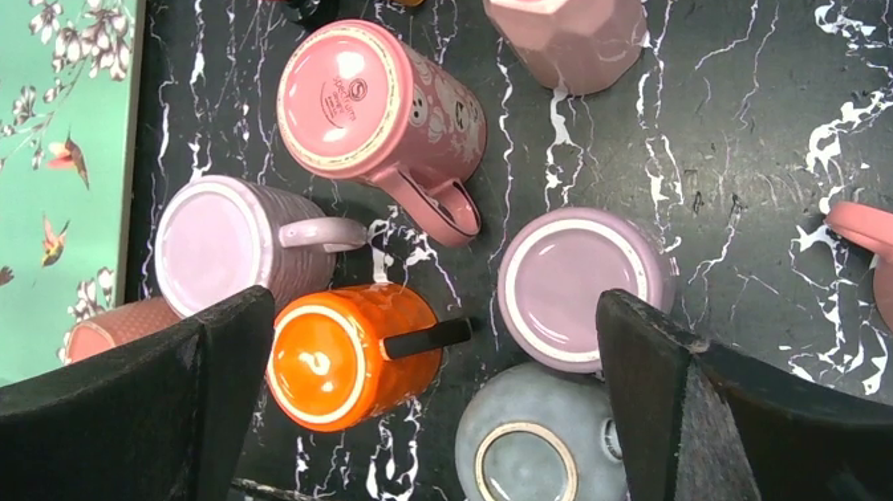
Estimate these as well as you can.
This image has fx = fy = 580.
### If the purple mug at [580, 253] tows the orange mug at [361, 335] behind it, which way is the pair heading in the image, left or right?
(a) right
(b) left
a

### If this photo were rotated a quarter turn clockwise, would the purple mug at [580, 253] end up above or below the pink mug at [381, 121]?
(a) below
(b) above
a

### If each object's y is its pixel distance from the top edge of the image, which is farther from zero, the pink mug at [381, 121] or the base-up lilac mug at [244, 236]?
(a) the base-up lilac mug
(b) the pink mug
a

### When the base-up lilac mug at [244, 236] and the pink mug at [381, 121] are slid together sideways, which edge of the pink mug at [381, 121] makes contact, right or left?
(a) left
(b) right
a

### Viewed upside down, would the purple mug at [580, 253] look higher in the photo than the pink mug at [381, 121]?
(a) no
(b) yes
b

